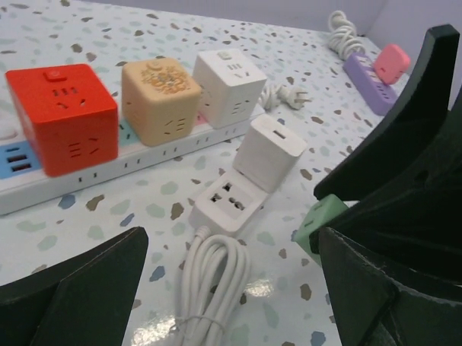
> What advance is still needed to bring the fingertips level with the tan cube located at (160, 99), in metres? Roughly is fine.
0.14m
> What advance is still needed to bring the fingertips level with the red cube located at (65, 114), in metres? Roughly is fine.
0.09m
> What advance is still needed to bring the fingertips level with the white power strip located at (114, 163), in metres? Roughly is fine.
0.12m
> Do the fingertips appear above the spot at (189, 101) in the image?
no
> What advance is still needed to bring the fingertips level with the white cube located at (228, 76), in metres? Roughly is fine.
0.20m
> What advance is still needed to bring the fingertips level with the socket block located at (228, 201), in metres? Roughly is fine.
0.09m
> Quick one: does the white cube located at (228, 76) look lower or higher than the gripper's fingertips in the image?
higher
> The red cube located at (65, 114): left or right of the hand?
left
